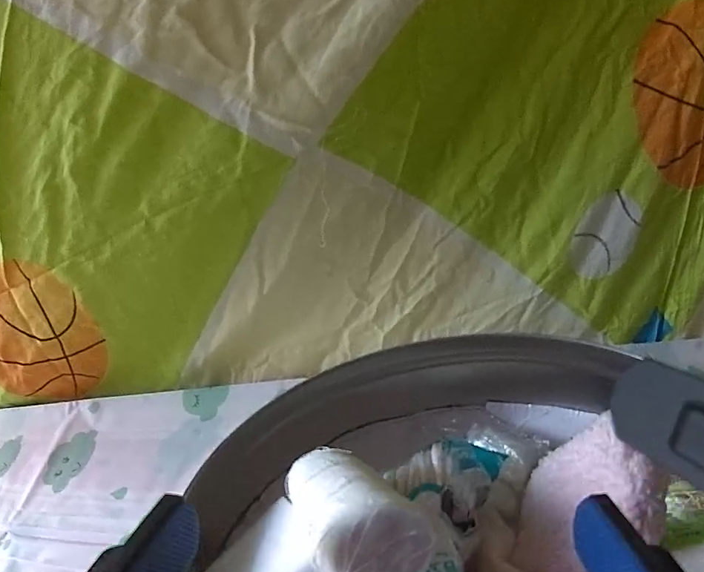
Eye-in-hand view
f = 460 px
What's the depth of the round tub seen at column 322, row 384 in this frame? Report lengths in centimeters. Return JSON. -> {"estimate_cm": 23.3}
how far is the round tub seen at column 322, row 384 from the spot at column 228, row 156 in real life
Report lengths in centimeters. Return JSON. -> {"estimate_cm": 14.9}
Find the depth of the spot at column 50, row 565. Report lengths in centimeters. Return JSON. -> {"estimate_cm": 19.3}
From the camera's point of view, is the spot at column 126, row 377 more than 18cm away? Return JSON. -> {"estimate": true}
